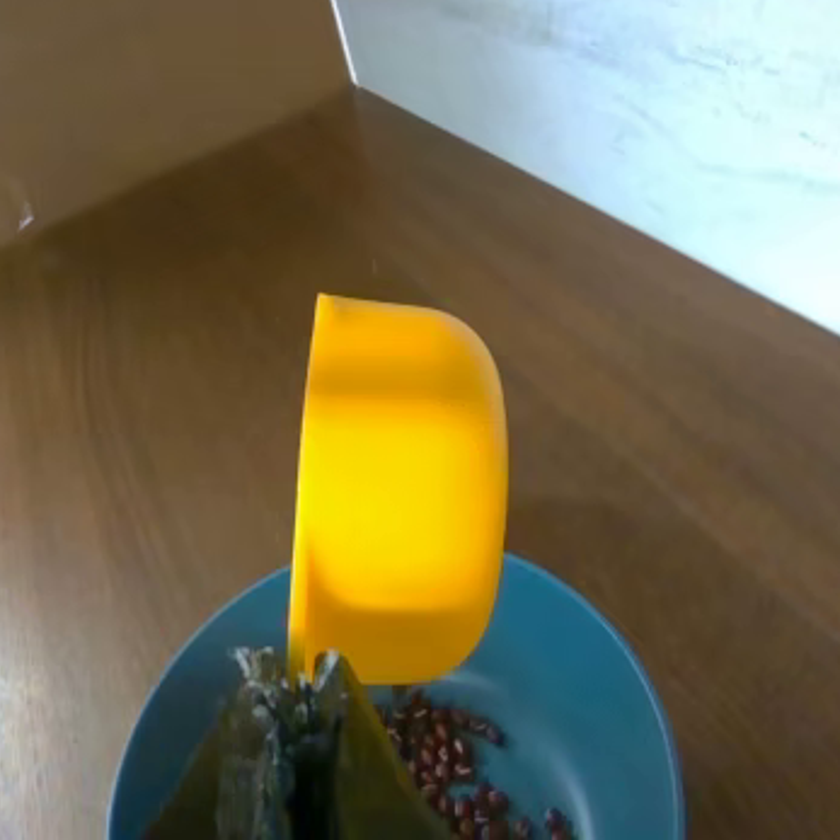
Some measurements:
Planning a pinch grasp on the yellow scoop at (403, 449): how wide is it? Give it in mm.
About 30 millimeters.
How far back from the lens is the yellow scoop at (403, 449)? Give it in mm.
Looks like 109 millimeters.
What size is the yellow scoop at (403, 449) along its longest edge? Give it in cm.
I'd guess 5.6 centimeters.
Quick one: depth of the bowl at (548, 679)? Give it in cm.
The depth is 27.1 centimeters.
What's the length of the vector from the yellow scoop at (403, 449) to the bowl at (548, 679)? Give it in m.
My estimate is 0.198 meters.
